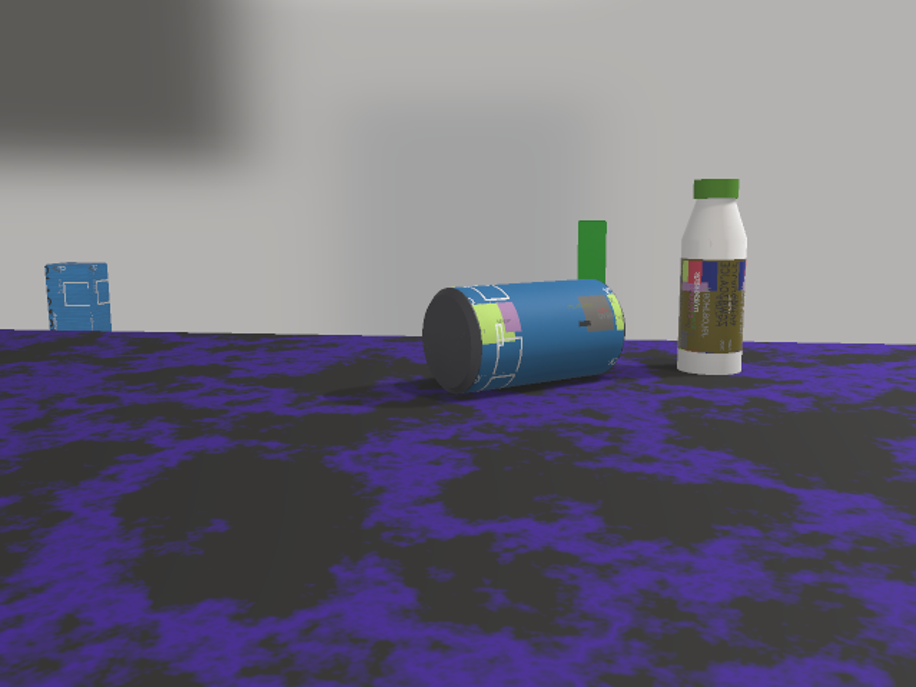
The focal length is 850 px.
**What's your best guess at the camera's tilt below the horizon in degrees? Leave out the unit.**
9

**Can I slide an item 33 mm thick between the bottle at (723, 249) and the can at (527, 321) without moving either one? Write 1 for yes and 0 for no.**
1

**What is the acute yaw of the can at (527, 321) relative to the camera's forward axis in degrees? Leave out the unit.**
58

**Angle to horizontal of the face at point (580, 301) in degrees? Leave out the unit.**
48

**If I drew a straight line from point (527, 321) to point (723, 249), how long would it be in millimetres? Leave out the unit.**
155

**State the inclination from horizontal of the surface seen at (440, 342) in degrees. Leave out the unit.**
90

